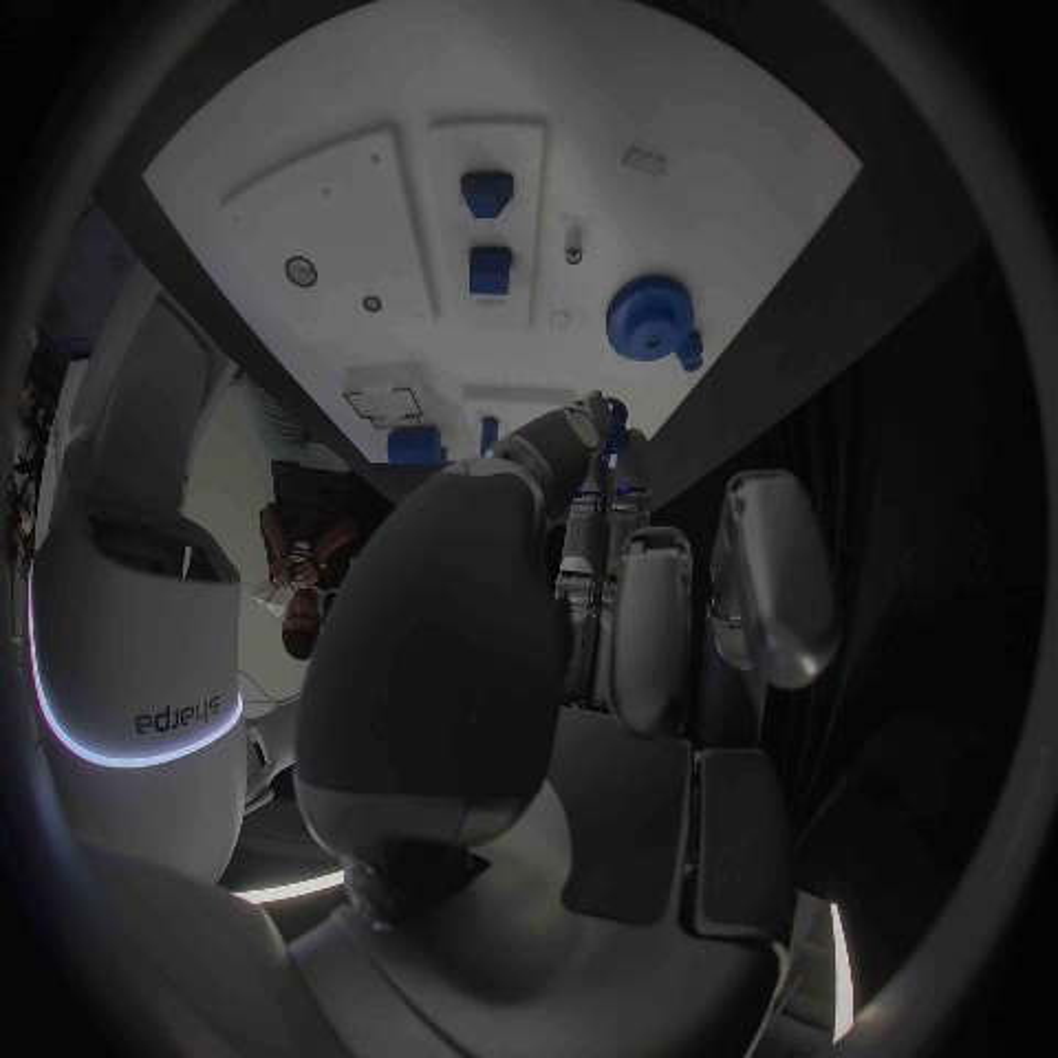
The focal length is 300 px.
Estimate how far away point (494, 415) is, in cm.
28.3
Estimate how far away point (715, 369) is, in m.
0.22
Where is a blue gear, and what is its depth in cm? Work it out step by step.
Pixel: (651, 318)
Edge pixels: (650, 276), (650, 360)
Size in the image = 360 - 276 = 84 px
True size ≈ 4.9 cm
Distance = focal length * true size / size in the image = 300 * 4.9 / 84 = 17.5 cm
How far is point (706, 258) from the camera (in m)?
0.14
